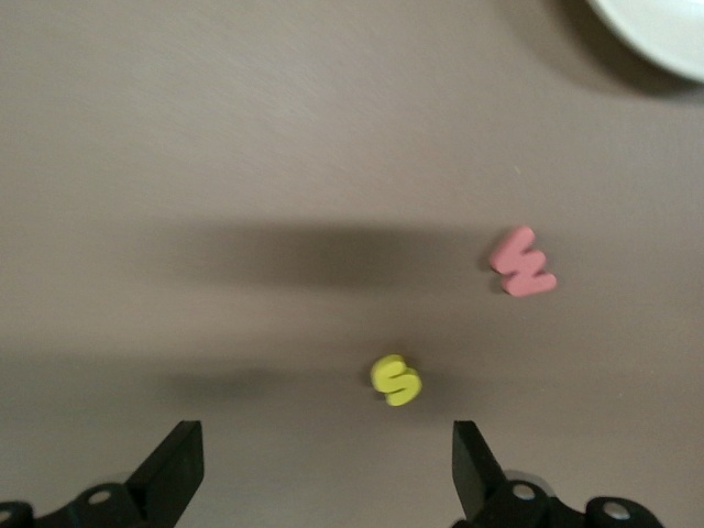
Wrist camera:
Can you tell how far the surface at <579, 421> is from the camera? 0.241 metres
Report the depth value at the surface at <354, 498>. 0.239 metres
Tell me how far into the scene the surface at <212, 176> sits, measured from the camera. 0.190 metres
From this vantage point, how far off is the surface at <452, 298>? 0.216 metres
